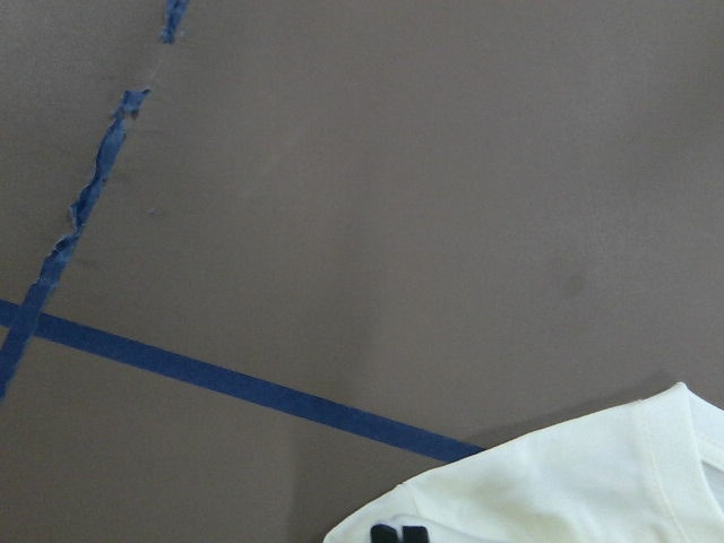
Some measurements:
The point at <376, 151> is how far from the camera? A rough figure will do.
=> 10 inches
Range to the point at <602, 264>? A rough figure will do.
=> 10 inches
Give me the depth of the point at <532, 322>. A rough figure will do.
=> 9 inches
what is distance of the point at <83, 264> to the camera
A rough figure will do.
=> 9 inches
Is the point at <397, 465> at less than 20 inches from the camera? Return a boolean.
=> True
Depth estimate for the point at <129, 268>, please. A rough figure will do.
=> 9 inches
